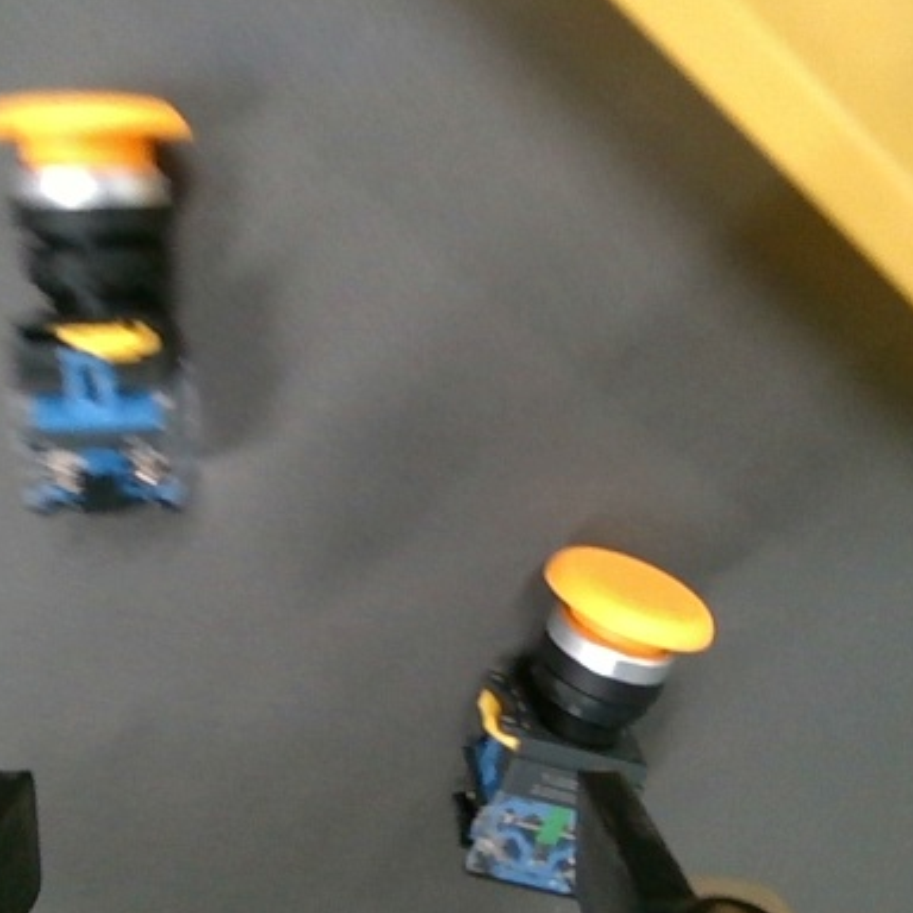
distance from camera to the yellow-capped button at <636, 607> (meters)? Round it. 0.20 meters
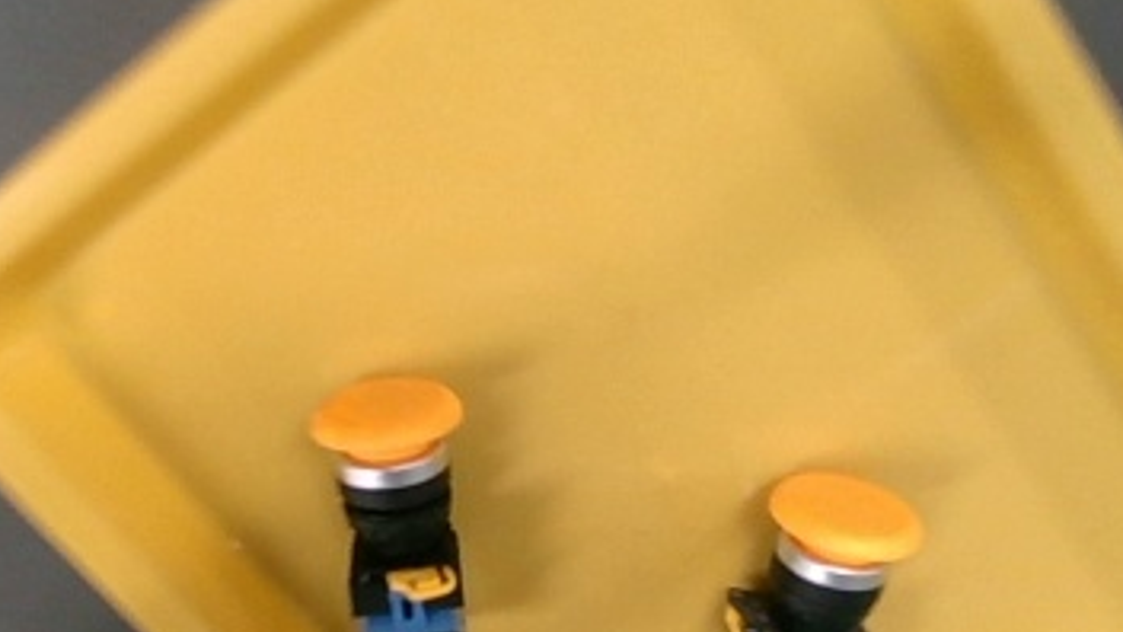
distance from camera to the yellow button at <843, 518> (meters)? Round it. 0.32 meters
